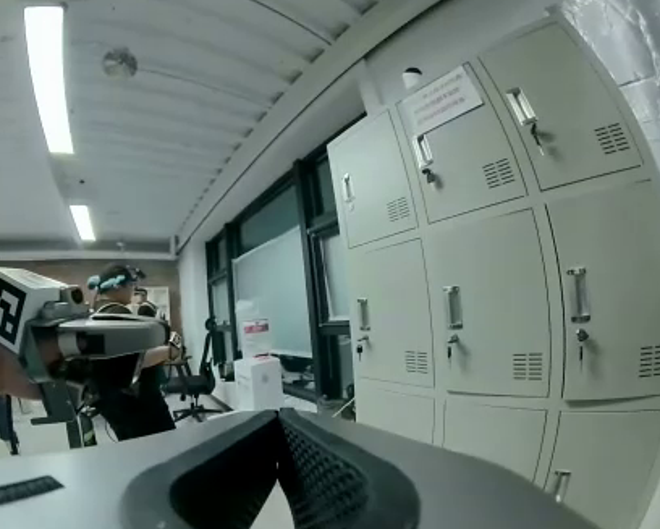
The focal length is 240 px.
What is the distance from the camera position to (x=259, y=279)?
9.029ft

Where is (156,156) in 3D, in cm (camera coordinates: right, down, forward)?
(-170.1, -116.6, 201.5)

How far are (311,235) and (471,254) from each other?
156.2cm

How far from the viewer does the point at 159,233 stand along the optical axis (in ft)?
12.65

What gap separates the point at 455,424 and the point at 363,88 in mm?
1701

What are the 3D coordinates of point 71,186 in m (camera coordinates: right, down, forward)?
(-2.914, -1.032, 1.855)

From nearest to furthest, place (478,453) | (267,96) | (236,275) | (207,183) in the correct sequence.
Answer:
(478,453) < (267,96) < (207,183) < (236,275)

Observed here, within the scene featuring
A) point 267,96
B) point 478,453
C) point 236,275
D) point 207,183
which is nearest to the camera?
point 478,453

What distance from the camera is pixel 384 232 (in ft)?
2.54

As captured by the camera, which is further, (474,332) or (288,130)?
(288,130)

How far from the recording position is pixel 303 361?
2328mm

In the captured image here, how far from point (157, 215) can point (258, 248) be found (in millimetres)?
1957

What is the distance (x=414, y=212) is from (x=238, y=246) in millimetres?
3049

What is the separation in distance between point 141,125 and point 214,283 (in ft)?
8.83

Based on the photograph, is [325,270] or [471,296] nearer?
[471,296]

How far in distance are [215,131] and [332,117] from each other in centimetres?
108.0

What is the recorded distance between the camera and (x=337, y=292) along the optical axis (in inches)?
76.09

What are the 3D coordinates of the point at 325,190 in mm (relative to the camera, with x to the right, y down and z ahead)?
(-25, -670, 2197)

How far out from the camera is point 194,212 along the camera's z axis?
334.1 cm

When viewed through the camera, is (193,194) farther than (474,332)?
Yes

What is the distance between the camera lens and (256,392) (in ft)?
5.25

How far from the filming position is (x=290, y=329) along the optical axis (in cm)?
232.0

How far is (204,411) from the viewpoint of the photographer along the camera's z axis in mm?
2267
